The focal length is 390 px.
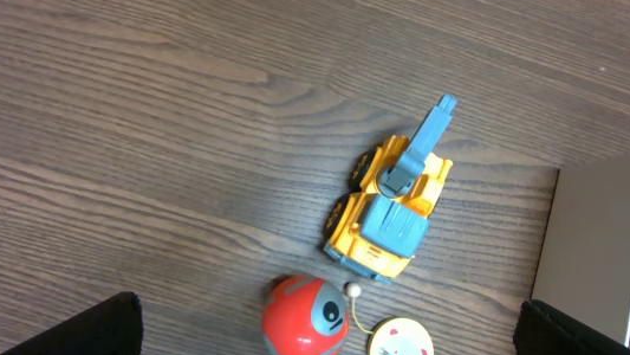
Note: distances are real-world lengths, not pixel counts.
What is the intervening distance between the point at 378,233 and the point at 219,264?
0.124 m

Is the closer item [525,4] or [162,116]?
[162,116]

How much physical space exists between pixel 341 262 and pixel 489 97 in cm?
19.6

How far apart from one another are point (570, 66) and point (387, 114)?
19.0 centimetres

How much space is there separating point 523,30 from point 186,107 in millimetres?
310

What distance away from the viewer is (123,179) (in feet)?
0.945

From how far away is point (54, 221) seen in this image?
278mm

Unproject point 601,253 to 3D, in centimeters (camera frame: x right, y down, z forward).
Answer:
(19.6, 5.2, 25.2)

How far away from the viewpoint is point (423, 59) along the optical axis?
332mm

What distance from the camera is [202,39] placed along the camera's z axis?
0.313 metres

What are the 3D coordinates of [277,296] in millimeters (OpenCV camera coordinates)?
(-24, 76, 247)

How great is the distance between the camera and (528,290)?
12.19 inches

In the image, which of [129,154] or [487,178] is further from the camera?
[487,178]

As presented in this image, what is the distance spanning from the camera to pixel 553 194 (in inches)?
12.82

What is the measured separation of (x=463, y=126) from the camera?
0.326m

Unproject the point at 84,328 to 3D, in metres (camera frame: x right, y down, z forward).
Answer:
(-0.045, 0.029, 0.076)

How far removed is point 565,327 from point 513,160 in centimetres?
28.4

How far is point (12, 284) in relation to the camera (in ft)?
0.881

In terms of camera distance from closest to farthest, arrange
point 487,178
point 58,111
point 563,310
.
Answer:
point 563,310 → point 58,111 → point 487,178

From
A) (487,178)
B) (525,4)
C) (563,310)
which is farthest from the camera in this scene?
(525,4)

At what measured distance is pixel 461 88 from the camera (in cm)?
33.2

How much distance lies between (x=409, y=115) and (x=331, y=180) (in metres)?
0.088

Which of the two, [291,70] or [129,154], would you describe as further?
[291,70]
